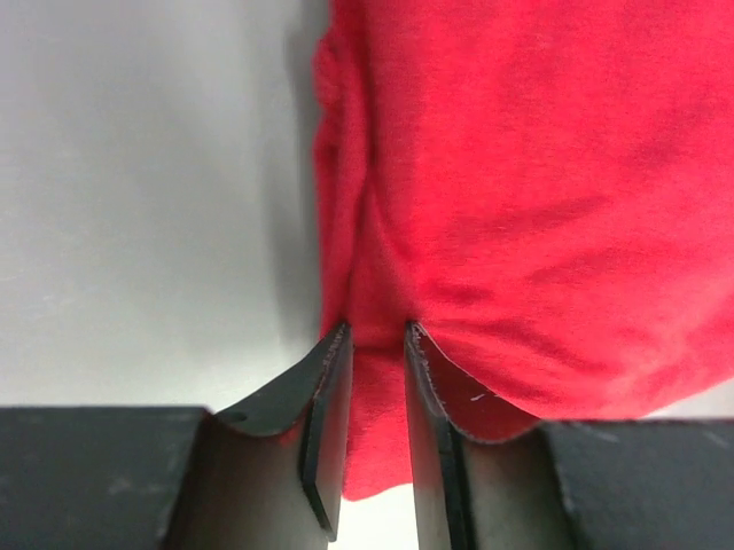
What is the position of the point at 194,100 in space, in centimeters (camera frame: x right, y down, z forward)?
(-4.2, -4.1, 10.7)

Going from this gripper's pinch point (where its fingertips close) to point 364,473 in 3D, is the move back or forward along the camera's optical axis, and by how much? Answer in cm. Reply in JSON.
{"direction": "forward", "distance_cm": 2.0}

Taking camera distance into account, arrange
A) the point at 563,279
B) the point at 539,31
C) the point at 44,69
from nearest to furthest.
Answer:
the point at 44,69 → the point at 539,31 → the point at 563,279

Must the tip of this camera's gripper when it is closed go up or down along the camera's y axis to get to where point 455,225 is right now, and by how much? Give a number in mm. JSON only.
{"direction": "up", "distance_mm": 34}

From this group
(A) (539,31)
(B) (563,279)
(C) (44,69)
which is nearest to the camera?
(C) (44,69)

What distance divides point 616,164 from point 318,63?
0.315 feet

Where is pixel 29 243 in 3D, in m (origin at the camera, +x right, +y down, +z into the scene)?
(-0.083, -0.007, 0.109)

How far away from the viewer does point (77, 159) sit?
10.4 centimetres

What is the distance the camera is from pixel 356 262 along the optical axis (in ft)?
0.452

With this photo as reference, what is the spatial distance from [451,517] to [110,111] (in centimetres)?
10.8

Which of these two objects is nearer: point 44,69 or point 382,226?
point 44,69

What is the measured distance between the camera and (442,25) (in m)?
0.111

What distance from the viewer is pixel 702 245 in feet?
0.519

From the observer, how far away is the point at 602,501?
2.9cm

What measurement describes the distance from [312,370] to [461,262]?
0.064 metres

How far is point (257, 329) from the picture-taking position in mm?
144

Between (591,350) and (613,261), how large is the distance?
0.036 m

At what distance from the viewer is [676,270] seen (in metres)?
0.160

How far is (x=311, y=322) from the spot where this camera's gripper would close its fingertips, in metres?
0.021

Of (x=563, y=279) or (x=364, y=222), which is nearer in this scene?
(x=364, y=222)

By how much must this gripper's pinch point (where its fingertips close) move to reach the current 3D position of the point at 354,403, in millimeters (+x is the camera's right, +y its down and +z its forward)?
(-6, 26, 6)

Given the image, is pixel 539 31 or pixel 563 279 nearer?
pixel 539 31

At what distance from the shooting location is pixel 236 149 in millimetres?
116

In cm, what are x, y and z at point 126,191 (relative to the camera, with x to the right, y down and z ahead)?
(-6.1, -2.0, 11.1)

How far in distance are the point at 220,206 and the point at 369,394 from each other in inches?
3.13

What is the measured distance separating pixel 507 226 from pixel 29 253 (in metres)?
0.131

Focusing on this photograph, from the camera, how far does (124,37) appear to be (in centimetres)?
9.6
